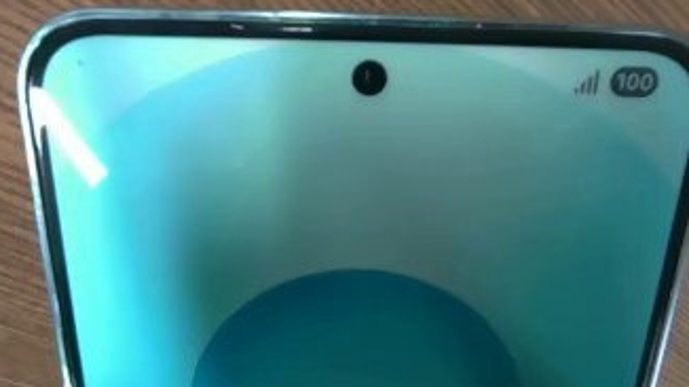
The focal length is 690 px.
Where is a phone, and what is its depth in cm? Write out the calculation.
Position in the image: (366, 201)
Endpoints: (58, 329), (666, 329)
Apparent size = 666 − 58 = 608 px
True size ≈ 6.8 cm
Distance = focal length × true size / apparent size = 690 × 6.8 / 608 = 7.7 cm
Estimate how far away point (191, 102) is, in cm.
6.7
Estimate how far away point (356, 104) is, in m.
0.067
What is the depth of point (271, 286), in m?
0.074
